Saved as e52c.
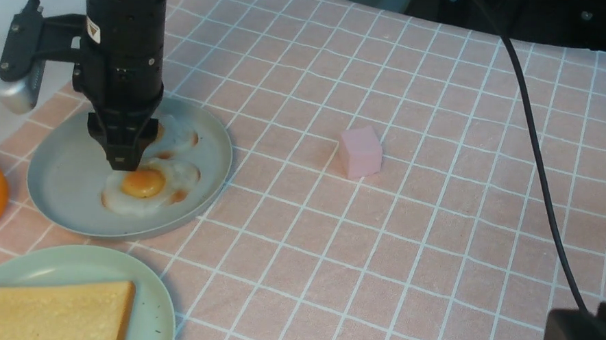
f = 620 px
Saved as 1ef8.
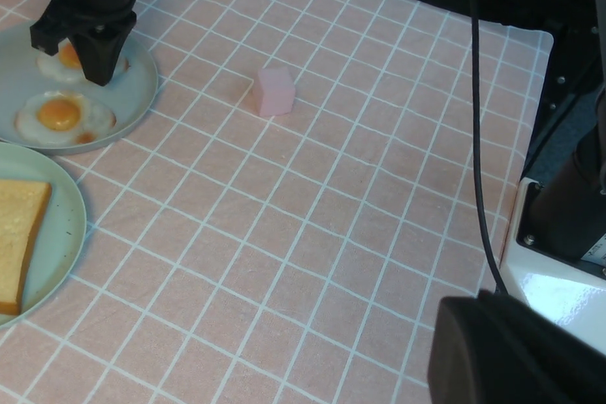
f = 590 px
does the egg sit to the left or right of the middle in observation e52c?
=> left
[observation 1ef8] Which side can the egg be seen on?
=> left
